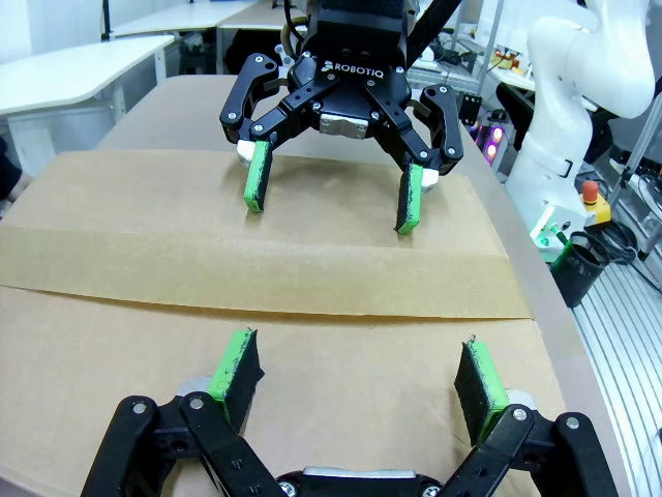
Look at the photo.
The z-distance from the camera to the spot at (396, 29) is 7 in.
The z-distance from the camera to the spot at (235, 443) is 3 in.
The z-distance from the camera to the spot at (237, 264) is 7 in.
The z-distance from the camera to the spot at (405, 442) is 5 in.
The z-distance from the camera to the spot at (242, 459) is 3 in.
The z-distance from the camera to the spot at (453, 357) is 6 in.
